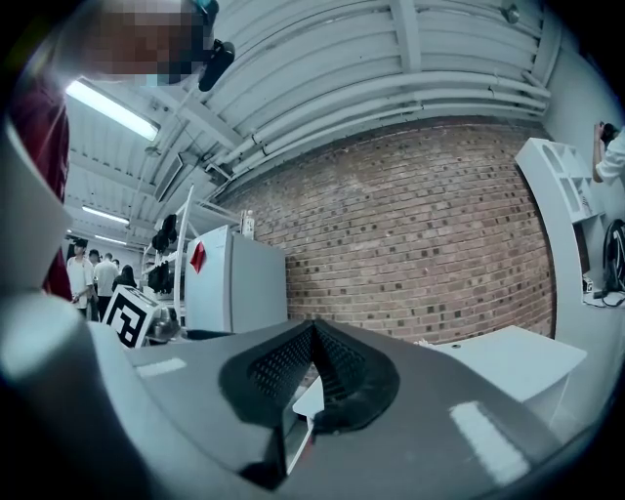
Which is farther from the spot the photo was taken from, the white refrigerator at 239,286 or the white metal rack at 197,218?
The white metal rack
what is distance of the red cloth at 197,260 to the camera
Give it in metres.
0.702 m
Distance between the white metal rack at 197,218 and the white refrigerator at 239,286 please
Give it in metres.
1.030 m
